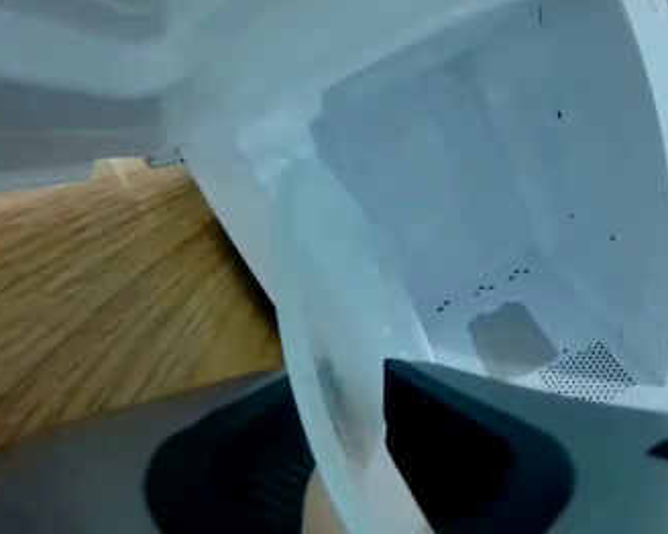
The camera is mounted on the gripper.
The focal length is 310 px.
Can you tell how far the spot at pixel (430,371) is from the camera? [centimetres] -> About 9.1 cm
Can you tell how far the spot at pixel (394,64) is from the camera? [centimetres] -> About 25.3 cm
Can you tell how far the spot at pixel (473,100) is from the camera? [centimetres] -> About 29.2 cm
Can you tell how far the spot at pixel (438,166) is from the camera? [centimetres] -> About 33.7 cm
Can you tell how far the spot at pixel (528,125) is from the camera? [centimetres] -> About 24.0 cm
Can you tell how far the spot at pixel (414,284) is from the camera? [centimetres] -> About 41.6 cm
